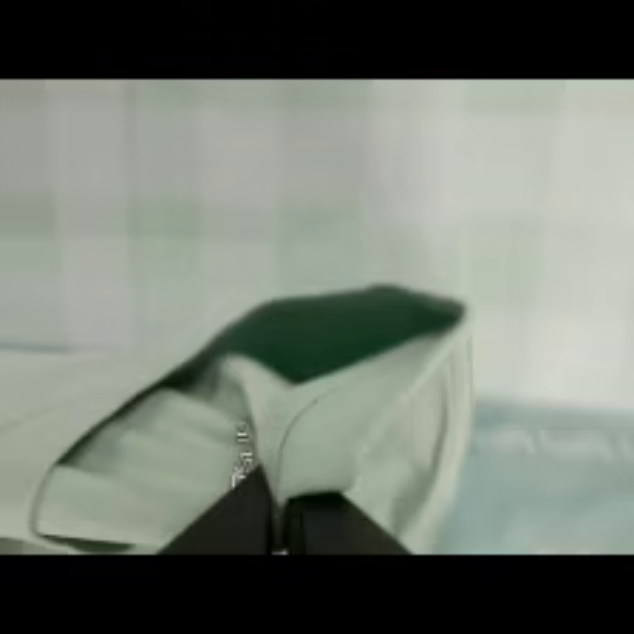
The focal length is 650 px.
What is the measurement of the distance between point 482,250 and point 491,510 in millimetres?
138

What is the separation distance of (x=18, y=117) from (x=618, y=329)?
0.32 metres

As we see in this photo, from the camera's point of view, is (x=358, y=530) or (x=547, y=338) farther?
(x=547, y=338)

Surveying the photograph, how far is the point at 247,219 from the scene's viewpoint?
0.34 metres

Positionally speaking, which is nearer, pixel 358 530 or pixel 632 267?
pixel 358 530

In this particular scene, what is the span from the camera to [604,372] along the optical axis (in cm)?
31.6

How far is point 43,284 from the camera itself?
0.37m

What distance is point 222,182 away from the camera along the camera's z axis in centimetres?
33.2

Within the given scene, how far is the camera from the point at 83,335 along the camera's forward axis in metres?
0.38

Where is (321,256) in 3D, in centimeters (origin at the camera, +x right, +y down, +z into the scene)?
(2.3, -4.9, 33.2)

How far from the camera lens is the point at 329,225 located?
0.33m

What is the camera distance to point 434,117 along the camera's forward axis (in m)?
0.30

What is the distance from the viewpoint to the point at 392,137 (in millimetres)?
308

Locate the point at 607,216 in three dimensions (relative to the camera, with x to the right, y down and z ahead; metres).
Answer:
(0.151, -0.062, 0.297)

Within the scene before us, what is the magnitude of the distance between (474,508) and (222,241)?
0.20m

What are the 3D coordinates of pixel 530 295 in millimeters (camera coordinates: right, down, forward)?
(123, -27, 314)

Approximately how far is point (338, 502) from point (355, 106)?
215 mm

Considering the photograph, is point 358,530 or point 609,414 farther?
point 609,414

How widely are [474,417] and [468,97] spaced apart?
0.15 meters

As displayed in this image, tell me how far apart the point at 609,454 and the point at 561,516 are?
0.134 feet

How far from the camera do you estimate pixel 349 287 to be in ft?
1.09
